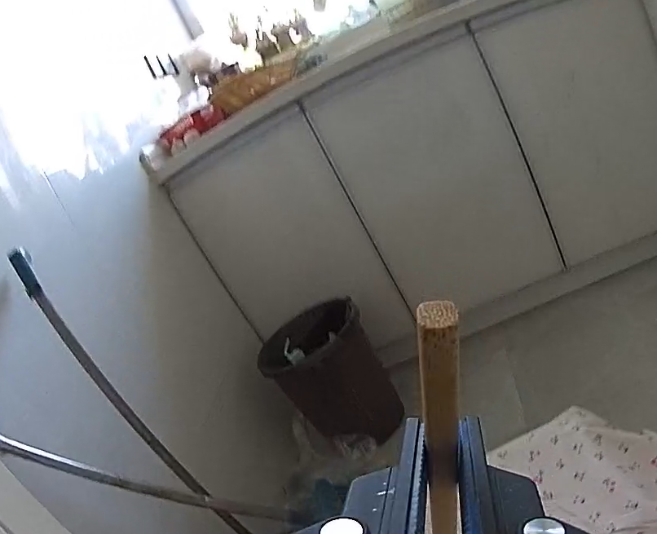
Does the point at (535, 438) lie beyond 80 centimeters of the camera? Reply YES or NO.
NO.

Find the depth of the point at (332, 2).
About 151.2 centimeters.

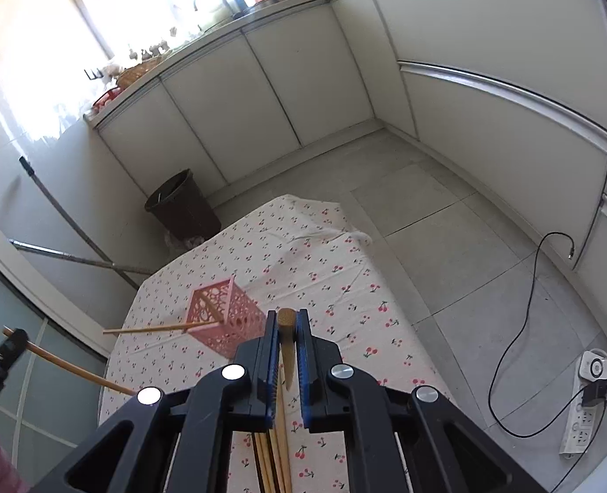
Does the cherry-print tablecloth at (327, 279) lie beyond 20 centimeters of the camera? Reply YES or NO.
YES.

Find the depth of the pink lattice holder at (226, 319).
About 30.7 centimeters.

